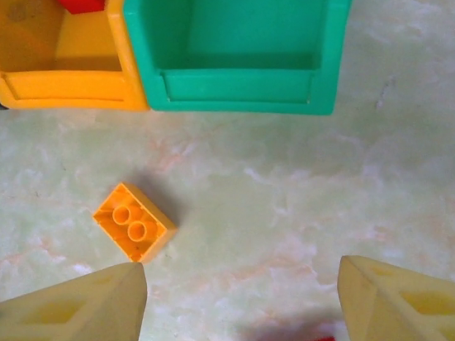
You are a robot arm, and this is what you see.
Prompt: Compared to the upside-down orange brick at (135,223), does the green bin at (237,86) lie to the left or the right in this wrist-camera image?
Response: right

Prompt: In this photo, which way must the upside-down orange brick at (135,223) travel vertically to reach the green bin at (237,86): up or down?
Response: up

